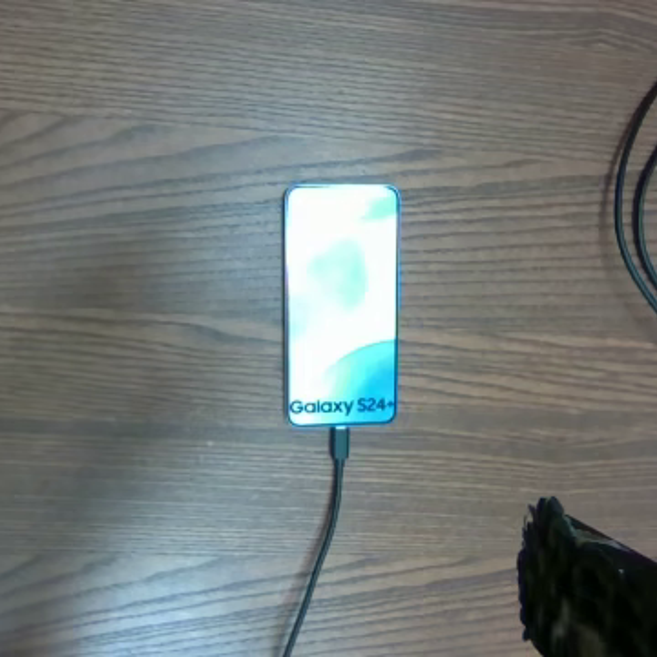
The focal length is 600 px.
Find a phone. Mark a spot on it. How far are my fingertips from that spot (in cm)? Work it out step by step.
Where the fingertips would meet: at (243, 539), depth ≈ 9.5 cm
Phone: at (340, 216), depth ≈ 38.4 cm
Ahead = object depth - fingertip depth = 38.4 - 9.5 = 28.9 cm
Right of the fingertips ≈ 5.9 cm
Down from the fingertips ≈ -10.7 cm
Distance = sqrt(ahead^2 + right^2 + down^2) = sqrt(28.9^2 + 5.9^2 + (-10.7)^2) = 31.4 cm
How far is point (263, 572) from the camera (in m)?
0.409
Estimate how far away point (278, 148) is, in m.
0.385
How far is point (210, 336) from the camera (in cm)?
39.1
